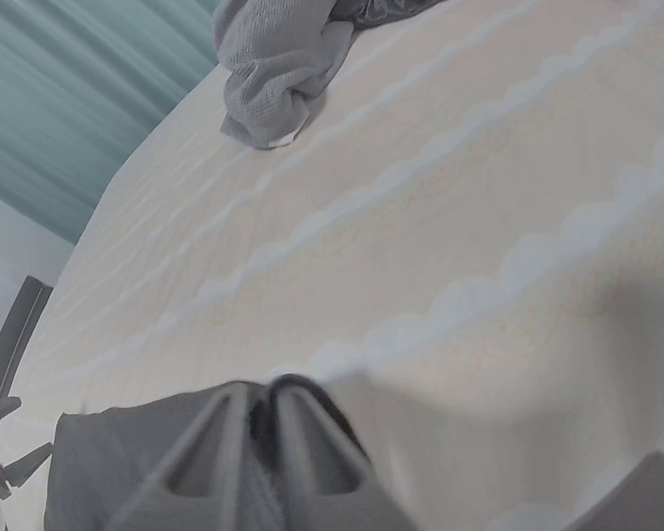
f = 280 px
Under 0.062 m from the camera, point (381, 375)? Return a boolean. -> false
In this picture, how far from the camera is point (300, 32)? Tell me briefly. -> About 0.219 m from the camera.
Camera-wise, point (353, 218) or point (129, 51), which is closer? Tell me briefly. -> That's point (353, 218).
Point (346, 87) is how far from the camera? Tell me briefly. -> I'd say 0.221 m.
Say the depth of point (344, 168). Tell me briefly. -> 0.173 m from the camera.
